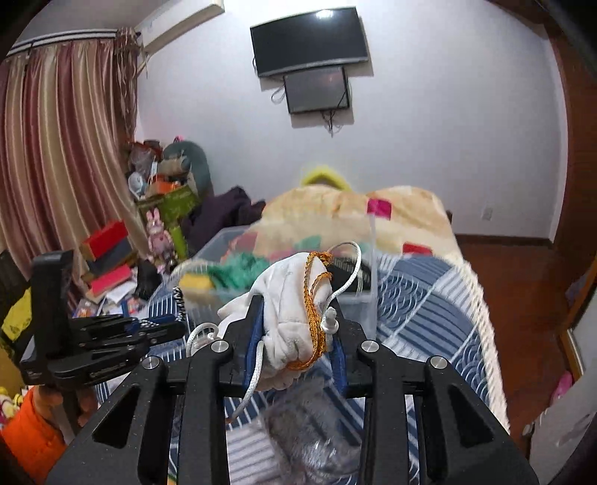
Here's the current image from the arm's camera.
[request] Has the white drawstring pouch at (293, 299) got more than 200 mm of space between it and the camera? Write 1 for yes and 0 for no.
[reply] 0
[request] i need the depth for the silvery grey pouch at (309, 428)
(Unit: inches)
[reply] It's roughly 6.1 in from the lens.
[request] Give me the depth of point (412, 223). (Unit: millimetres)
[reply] It's about 667 mm away.
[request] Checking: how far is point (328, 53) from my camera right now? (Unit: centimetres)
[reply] Around 103.1 cm.
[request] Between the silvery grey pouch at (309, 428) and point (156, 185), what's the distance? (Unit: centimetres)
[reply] Around 170.8 cm.
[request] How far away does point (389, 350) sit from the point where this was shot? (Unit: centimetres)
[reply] Roughly 7.4 cm from the viewpoint.
